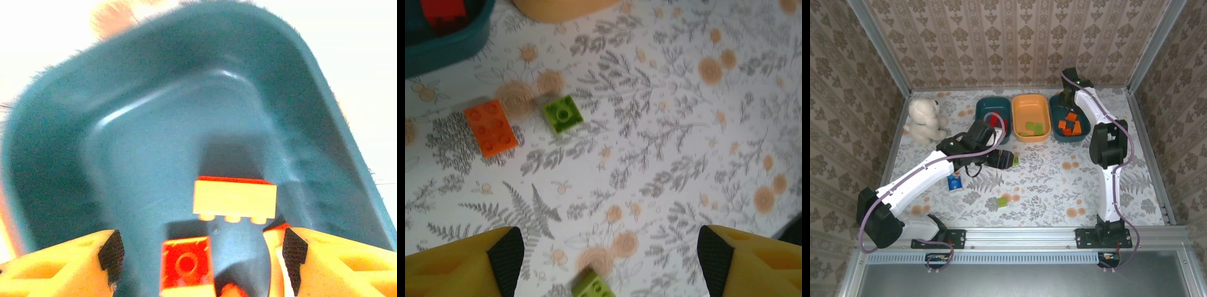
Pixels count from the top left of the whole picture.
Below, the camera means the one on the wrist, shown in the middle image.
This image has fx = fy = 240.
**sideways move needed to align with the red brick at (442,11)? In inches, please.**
5.5in left, roughly.

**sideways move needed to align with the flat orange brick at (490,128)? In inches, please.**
4.2in left, roughly.

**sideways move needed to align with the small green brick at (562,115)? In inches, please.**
1.8in left, roughly.

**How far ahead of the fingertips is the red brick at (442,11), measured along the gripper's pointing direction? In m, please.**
That'd be 0.163m.

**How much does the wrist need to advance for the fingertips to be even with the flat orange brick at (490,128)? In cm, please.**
About 13.8cm.

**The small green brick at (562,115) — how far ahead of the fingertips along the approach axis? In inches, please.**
6.5in more.

